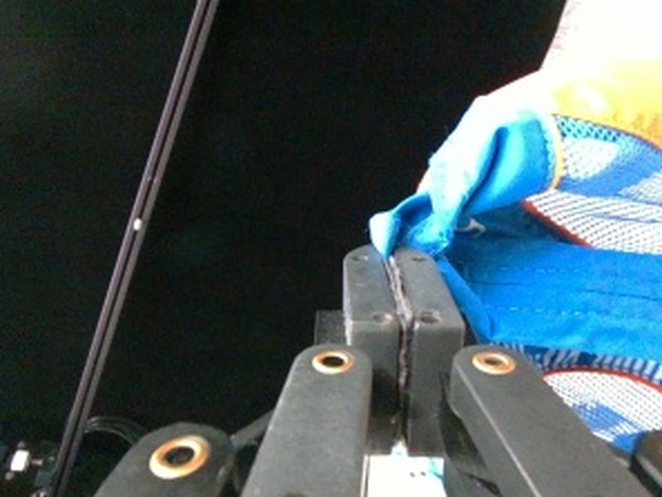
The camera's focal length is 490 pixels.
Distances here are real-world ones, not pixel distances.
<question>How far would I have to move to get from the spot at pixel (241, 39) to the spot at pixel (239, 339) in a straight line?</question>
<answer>67.8 centimeters</answer>
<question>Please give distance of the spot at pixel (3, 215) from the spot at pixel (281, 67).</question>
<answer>62.9 centimeters</answer>
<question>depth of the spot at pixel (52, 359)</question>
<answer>107.7 centimeters</answer>
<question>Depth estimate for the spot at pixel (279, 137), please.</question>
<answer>105.0 centimeters</answer>
